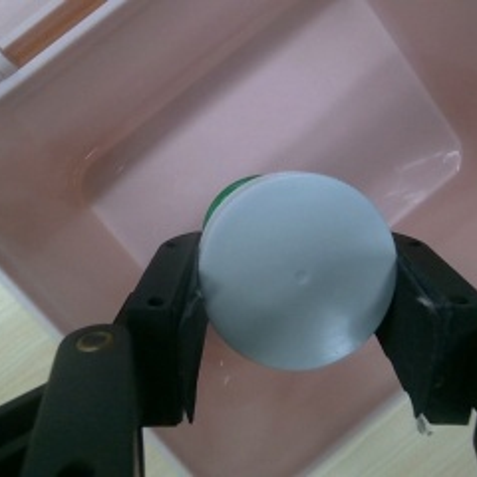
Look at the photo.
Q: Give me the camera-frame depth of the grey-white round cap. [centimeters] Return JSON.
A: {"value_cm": 8.4}
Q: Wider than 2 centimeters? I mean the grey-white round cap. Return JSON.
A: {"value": true}
